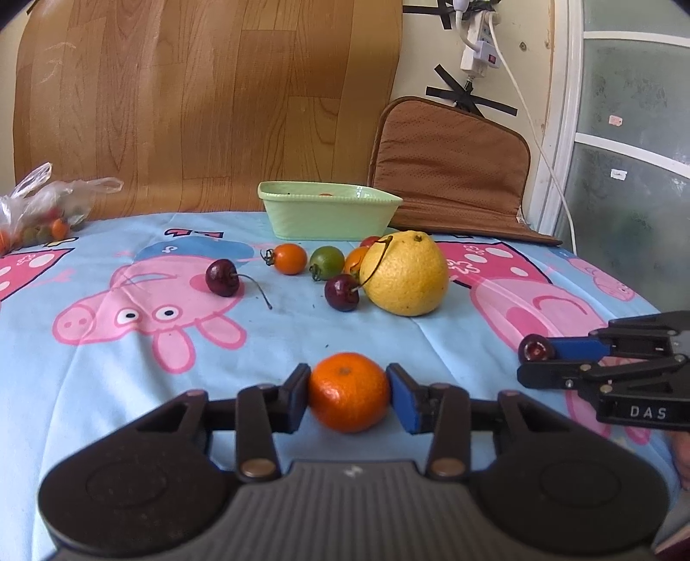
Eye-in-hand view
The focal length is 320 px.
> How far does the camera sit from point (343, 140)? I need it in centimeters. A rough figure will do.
Approx. 52cm
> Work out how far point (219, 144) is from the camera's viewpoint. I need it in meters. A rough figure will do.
Approx. 0.47m
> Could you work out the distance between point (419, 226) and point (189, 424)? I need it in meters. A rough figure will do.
Approx. 0.43m
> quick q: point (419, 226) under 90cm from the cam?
Yes
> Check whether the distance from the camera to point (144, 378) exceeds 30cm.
No
